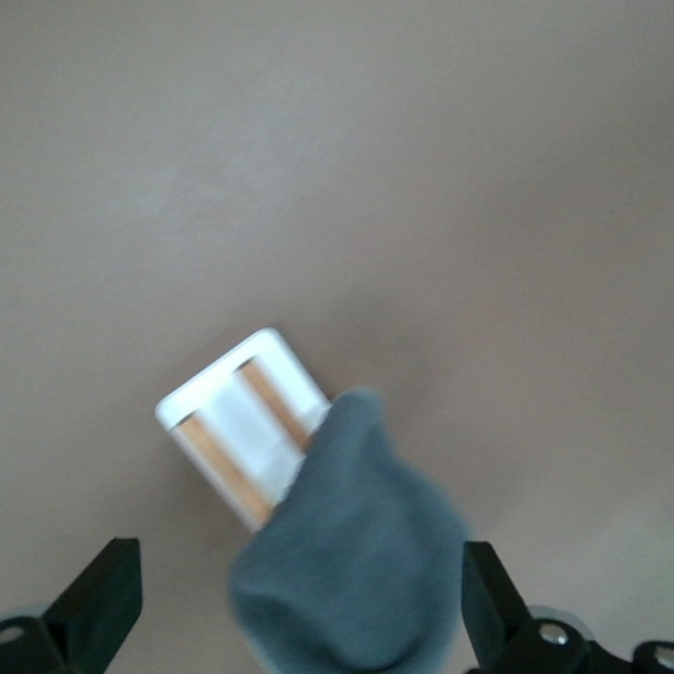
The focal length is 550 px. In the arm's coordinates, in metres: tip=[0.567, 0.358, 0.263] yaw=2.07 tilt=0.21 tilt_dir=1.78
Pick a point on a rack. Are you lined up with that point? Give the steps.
Rack: pixel (236, 393)
Spot straight below the gripper: (256, 377)
Offset right in the picture ~ -0.016 m
Offset up in the picture ~ -0.012 m
Picture right, in the arm's axes = (cos(yaw), sin(yaw)) = (cos(2.07), sin(2.07)) = (-0.479, 0.878)
Picture up, in the arm's axes = (-sin(yaw), cos(yaw)) = (-0.878, -0.479)
Move = offset right * picture right + offset up * picture up = -0.016 * (-0.479, 0.878) + (-0.012) * (-0.878, -0.479) = (0.018, -0.008) m
Target = tip + move = (0.567, 0.358) + (0.018, -0.008) = (0.585, 0.350) m
Length of the move = sqrt(0.018**2 + (-0.008)**2) = 0.01970 m
Lined up (within 0.02 m)? 0.01970 < 0.02, so yes
